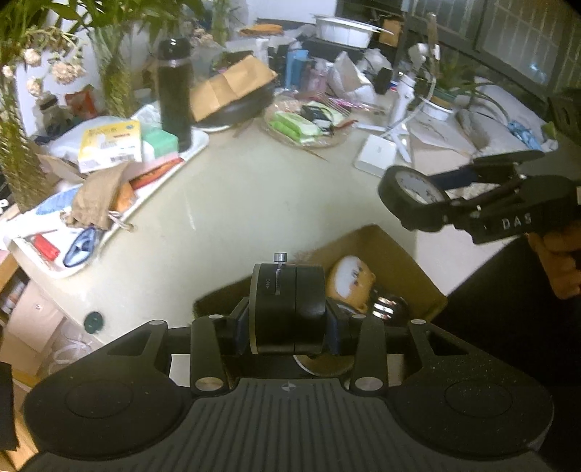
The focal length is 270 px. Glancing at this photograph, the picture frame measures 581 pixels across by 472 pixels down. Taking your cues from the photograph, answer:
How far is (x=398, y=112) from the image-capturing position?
0.601 metres

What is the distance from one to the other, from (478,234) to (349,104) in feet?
2.366

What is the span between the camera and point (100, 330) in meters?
0.258

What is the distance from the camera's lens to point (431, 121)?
4.476ft

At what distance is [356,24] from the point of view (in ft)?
2.258

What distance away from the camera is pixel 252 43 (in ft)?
2.111

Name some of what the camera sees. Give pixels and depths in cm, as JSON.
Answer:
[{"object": "orange-and-white toy", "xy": [350, 281], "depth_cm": 29.8}, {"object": "open cardboard box", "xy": [395, 254], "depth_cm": 30.5}]

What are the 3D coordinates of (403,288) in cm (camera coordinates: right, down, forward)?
(14.0, 5.7, 30.4)

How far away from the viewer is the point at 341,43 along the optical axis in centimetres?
76.3

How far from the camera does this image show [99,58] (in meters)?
0.329

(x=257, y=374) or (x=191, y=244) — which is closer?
(x=257, y=374)

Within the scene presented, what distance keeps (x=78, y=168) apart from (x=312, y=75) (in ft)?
2.332

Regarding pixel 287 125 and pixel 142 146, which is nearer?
pixel 142 146

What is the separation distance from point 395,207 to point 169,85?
0.443 meters

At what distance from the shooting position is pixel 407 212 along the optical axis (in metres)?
0.192

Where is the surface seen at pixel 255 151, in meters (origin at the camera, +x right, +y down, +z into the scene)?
(-0.068, -0.189, 0.542)

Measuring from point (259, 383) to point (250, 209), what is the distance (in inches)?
14.94

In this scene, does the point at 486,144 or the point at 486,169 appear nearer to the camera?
the point at 486,169
